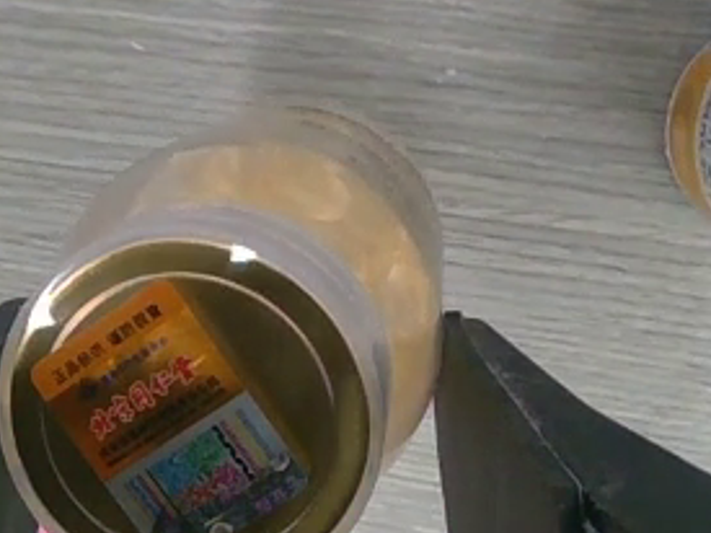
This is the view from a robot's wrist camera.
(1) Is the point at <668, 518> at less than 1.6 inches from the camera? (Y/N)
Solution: N
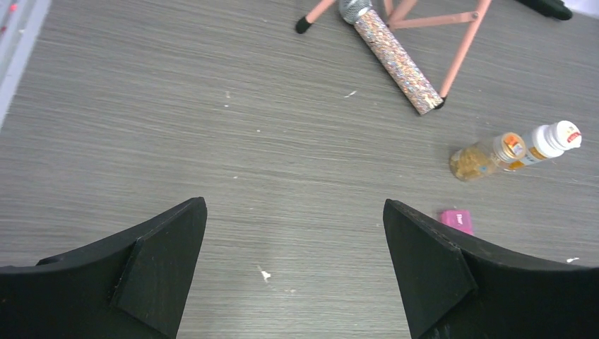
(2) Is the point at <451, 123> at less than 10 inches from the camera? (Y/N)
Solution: N
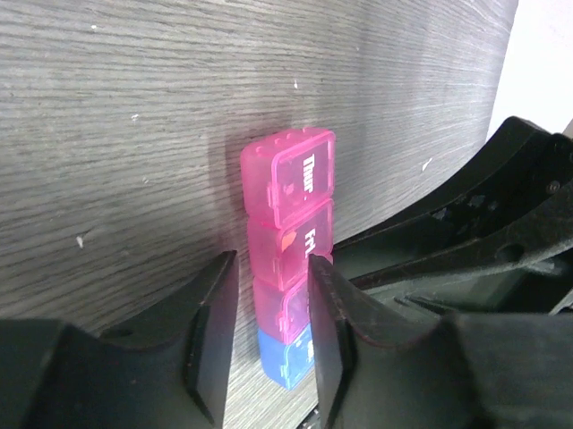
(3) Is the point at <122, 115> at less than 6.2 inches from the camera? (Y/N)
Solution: Y
